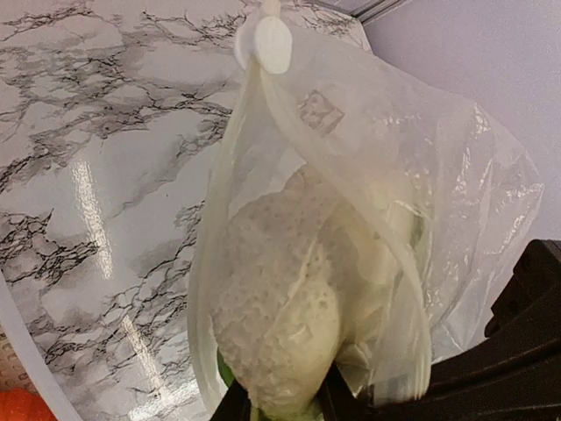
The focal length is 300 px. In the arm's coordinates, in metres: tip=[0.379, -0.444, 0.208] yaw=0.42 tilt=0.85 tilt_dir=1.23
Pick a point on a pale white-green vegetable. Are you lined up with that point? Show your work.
Pale white-green vegetable: pixel (281, 297)
Spot straight below the gripper: (288, 370)
Offset right in the image ~ -0.019 m
Offset up in the image ~ 0.029 m
Image right, in the arm's axes = (cos(yaw), sin(yaw)) = (cos(0.42), sin(0.42)) = (0.913, 0.408)
Image up, in the arm's axes = (-sin(yaw), cos(yaw)) = (-0.408, 0.913)
Move = offset right * image right + offset up * image up = -0.019 * (0.913, 0.408) + 0.029 * (-0.408, 0.913) = (-0.029, 0.019) m
New position = tip + move = (0.379, -0.444) + (-0.029, 0.019) = (0.350, -0.425) m
Length of the move = sqrt((-0.029)**2 + 0.019**2) = 0.035 m
Lined up (within 0.02 m)? 0.035 >= 0.02, so no
